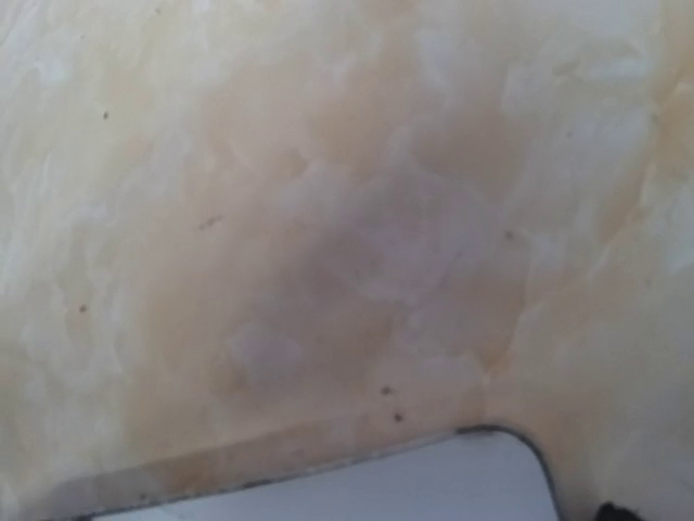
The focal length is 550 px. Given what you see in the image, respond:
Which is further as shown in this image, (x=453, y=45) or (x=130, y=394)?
(x=130, y=394)

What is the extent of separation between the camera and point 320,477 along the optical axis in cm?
12.0

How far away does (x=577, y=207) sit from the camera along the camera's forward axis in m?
0.106

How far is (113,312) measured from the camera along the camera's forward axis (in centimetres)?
15.5

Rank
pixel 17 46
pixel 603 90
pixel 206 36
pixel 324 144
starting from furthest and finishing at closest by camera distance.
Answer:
pixel 17 46, pixel 206 36, pixel 324 144, pixel 603 90

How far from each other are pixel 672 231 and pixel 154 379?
130mm

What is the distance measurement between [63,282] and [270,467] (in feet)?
0.306

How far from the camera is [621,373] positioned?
0.098 meters

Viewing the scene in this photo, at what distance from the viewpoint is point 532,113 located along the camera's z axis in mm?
113

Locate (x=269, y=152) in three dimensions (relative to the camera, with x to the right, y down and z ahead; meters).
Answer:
(-0.018, -0.028, 0.140)

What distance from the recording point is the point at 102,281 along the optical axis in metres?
0.159

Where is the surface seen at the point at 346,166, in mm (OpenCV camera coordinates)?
(1, -22, 129)

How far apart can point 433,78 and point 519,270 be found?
0.049 meters

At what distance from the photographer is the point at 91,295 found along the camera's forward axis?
16.0cm

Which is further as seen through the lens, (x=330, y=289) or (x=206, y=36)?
(x=206, y=36)

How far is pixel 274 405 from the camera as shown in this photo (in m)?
0.128

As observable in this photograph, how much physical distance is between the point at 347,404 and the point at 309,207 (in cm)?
4.7
